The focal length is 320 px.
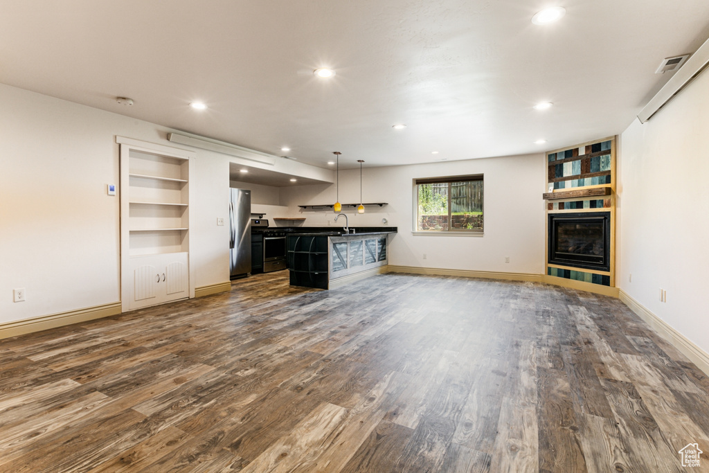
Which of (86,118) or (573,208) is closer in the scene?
(86,118)

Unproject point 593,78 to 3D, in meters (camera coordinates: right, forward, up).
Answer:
(2.17, 2.95, 1.44)

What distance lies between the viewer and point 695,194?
259 centimetres

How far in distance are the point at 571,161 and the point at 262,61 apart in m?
5.30

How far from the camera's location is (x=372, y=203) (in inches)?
302

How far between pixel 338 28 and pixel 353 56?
1.22 feet

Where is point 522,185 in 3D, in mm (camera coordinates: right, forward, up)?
(3235, 6230, 987)

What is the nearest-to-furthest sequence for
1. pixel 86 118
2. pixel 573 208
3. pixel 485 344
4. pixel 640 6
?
pixel 640 6
pixel 485 344
pixel 86 118
pixel 573 208

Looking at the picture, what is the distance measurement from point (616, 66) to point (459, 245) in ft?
14.7

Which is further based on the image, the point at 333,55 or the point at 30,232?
the point at 30,232

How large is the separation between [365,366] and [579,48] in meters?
2.89

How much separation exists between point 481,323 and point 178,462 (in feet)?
9.82

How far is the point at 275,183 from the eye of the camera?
8375 mm

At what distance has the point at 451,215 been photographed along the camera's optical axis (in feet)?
23.3

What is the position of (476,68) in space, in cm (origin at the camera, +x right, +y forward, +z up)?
(105, 278, 144)

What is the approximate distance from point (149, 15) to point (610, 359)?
4126mm

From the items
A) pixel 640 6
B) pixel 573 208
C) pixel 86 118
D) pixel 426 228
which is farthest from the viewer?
pixel 426 228

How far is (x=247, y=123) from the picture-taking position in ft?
14.0

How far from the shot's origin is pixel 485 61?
8.69 feet

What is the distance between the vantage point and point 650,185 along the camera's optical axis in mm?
3562

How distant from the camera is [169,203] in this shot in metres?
4.46

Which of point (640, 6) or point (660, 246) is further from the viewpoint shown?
point (660, 246)

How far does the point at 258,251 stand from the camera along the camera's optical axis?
732 cm
